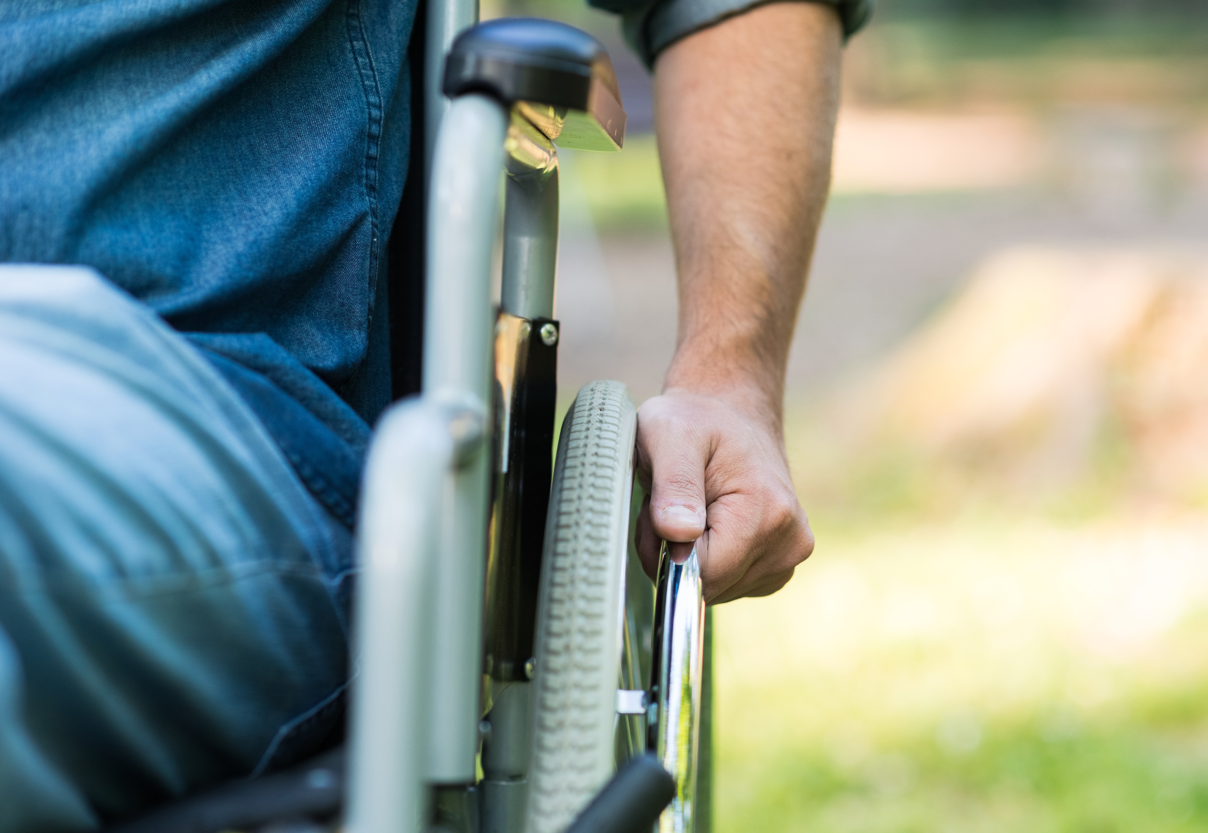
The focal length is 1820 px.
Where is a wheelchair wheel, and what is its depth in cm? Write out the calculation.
Location: (580, 606)
Edge pixels: (558, 831), (602, 382)
Size in the image = sqrt((602 - 558)^2 + (831 - 382)^2) = 451 px
Actual size ≈ 22.5 cm
Distance from the camera = focal length * actual size / size in the image = 1820 * 22.5 / 451 = 90.8 cm
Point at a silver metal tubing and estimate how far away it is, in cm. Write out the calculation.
Location: (466, 385)
Edge pixels: (452, 781), (466, 95)
Size in the image = sqrt((466 - 452)^2 + (781 - 95)^2) = 686 px
Actual size ≈ 31.3 cm
Distance from the camera = focal length * actual size / size in the image = 1820 * 31.3 / 686 = 83.0 cm
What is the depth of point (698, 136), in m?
1.306
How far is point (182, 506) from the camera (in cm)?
81.6
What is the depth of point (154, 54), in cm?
99.1
